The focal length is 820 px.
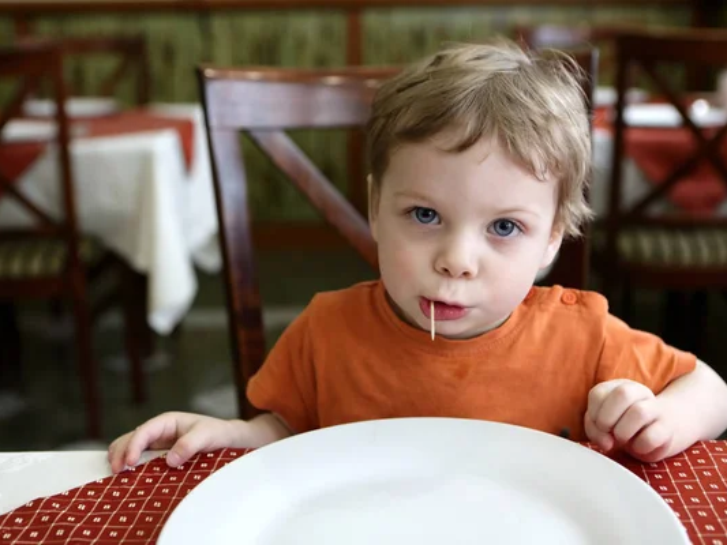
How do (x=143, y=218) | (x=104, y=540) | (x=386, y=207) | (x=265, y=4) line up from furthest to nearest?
(x=265, y=4) → (x=143, y=218) → (x=386, y=207) → (x=104, y=540)

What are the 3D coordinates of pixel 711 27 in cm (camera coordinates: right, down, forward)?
(158, -111, 373)

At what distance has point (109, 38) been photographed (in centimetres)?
294

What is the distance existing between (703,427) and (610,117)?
1.76m

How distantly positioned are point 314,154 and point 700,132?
2.24 meters

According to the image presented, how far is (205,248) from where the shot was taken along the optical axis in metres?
2.54

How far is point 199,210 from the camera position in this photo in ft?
7.69

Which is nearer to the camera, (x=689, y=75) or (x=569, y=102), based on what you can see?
(x=569, y=102)

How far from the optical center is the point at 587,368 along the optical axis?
784mm

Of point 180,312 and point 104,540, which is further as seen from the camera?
point 180,312

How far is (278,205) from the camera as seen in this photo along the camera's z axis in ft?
12.9

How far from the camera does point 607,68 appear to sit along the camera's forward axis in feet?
11.7

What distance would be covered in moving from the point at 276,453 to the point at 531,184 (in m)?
0.30

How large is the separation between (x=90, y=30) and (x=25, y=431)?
2280 mm

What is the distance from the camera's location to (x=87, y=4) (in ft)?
12.4

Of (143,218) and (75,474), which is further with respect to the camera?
(143,218)

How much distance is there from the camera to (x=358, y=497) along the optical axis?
561 mm

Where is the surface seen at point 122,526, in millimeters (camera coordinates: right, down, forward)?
(-159, 167, 541)

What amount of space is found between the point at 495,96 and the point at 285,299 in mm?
2636

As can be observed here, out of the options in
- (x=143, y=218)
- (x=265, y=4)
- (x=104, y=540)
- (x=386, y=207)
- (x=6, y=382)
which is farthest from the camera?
(x=265, y=4)

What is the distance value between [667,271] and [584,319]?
4.40 ft

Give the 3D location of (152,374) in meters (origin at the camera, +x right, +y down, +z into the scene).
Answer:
(-0.67, 0.32, 2.59)

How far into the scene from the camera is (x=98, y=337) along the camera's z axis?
2.92 meters
